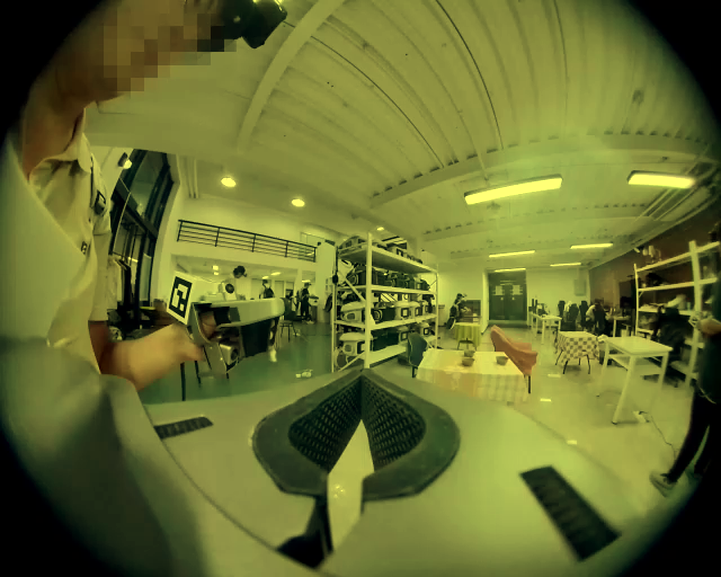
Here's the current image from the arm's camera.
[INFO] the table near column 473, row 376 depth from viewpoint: 3.4 ft
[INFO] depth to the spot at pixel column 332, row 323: 6.8 ft
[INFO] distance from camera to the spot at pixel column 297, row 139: 4.6 ft
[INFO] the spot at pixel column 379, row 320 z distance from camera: 6.7 ft
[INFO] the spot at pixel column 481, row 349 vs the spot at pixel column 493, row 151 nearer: the spot at pixel column 493, row 151
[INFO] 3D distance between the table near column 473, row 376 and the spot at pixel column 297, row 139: 8.9 ft
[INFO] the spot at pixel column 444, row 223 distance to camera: 10.9 ft
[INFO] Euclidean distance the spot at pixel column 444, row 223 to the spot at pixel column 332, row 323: 10.0 ft
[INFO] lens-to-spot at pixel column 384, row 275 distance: 7.8 ft
